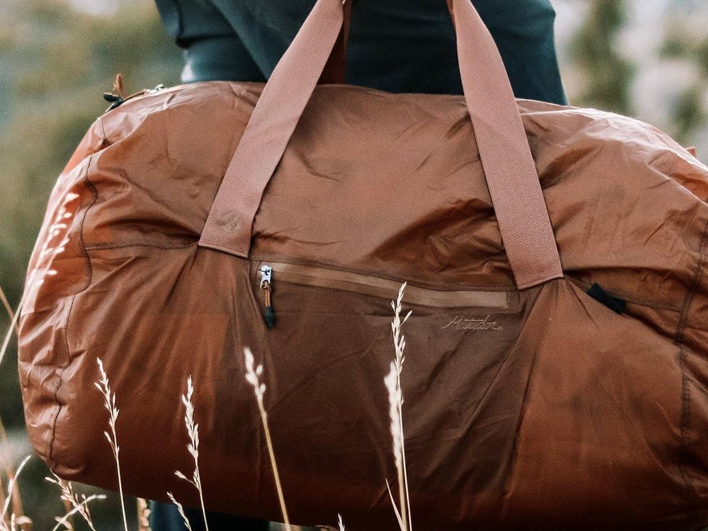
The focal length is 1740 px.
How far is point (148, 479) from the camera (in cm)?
136.4
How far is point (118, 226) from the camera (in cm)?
137.3
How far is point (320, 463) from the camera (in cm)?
133.4
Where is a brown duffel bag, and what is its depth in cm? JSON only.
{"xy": [327, 271], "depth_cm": 134.6}
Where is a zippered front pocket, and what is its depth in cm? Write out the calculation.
Position in the image: (366, 287)
Edge pixels: (252, 277), (515, 300)
Size in the image = √((515 − 252)² + (300 − 277)²) = 264 px
Physical size ≈ 20.4 cm
Distance from the camera = focal length × physical size / size in the image = 1740 × 20.4 / 264 = 134.5 cm
